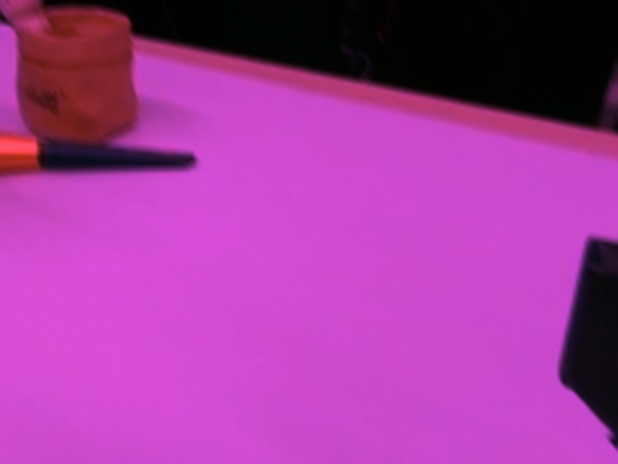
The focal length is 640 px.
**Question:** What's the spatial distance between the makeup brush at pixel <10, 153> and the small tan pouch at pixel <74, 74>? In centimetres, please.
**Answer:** About 6.5 centimeters apart.

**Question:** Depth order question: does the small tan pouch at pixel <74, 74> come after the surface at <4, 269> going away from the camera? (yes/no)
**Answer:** yes

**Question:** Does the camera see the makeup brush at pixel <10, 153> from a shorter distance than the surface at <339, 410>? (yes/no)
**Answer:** no

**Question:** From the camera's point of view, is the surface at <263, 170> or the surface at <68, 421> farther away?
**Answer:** Probably the surface at <263, 170>.

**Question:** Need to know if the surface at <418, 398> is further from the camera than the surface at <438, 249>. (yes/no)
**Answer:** no

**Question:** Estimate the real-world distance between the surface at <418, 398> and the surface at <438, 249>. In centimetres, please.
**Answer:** 10.2 centimeters or so.

